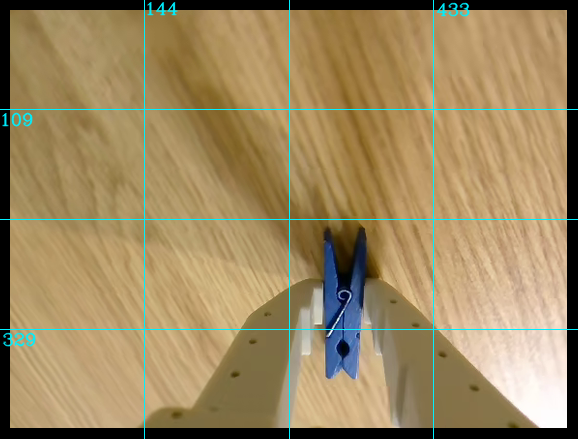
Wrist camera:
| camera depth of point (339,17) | 10.3 centimetres |
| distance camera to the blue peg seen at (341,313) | 12.8 centimetres |
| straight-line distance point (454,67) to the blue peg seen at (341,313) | 7.7 centimetres |
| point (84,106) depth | 12.0 centimetres |
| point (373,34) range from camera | 10.4 centimetres |
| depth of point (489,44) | 10.1 centimetres |
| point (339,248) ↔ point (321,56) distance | 5.6 centimetres |
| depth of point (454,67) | 10.5 centimetres |
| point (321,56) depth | 10.8 centimetres |
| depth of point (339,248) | 13.1 centimetres |
